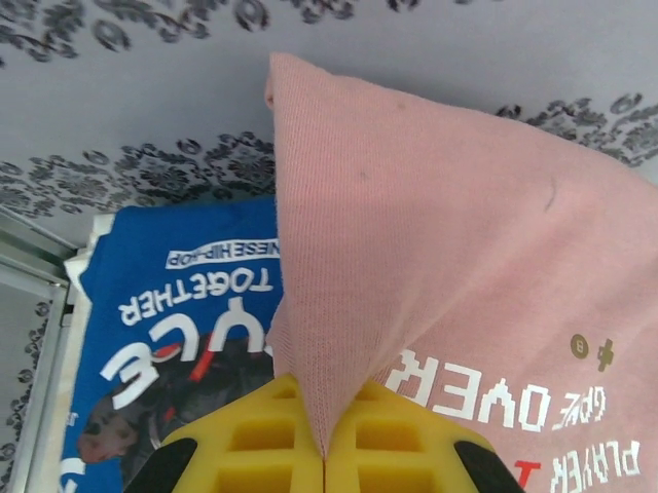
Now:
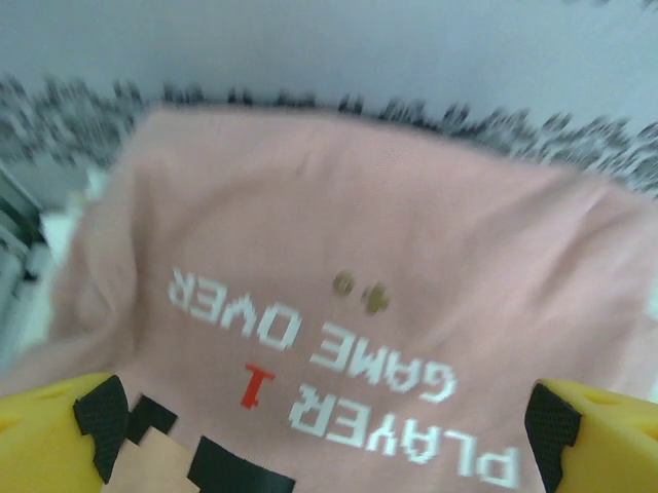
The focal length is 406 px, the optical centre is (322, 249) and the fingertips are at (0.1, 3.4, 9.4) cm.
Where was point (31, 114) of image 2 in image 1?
[31, 183]
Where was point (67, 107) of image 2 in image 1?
[56, 175]
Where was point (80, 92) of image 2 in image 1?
[59, 161]
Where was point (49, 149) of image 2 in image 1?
[56, 203]
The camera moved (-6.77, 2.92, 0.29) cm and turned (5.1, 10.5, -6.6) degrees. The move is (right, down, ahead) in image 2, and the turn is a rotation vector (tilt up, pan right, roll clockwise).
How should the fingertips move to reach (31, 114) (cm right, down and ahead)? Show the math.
In image 1: (31, 183)
Lens distortion: small
With the camera's turn undone = (31, 183) rotated by (-5.1, -10.5, 6.6) degrees = (-84, 169)
Disparity in x = -84 − 31 = -115 px
Pixels from centre = -84 − 322 = -406 px
Depth = (focal length × move right − pixels from centre × move ahead) / disparity = (406 × (-6.77) − (-406) × 0.29) / (-115) = (-2748.62 − (-117.74)) / (-115) = -2630.88 / (-115) = 22.9 cm
Right of the camera ≈ -16.7 cm
Down from the camera ≈ -7.8 cm
Offset = (right, down, depth) − fingertips = (-16.7, -7.8, 22.9) − (0.1, 3.4, 9.4) = (-16.8, -11.2, 13.5) cm
Between the fingers? no
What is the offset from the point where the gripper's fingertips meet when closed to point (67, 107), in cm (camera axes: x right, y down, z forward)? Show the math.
In image 1: (56, 175)
Lens distortion: small
With the camera's turn undone = (56, 175) rotated by (-5.1, -10.5, 6.6) degrees = (-50, 165)
Disparity in x = -50 − 67 = -117 px
Pixels from centre = -50 − 322 = -372 px
Depth = (focal length × move right − pixels from centre × move ahead) / disparity = (406 × (-6.77) − (-372) × 0.29) / (-117) = (-2748.62 − (-107.88)) / (-117) = -2640.74 / (-117) = 22.6 cm
Right of the camera ≈ -14.4 cm
Down from the camera ≈ -8.1 cm
Offset = (right, down, depth) − fingertips = (-14.4, -8.1, 22.6) − (0.1, 3.4, 9.4) = (-14.5, -11.5, 13.2) cm
Between the fingers? no
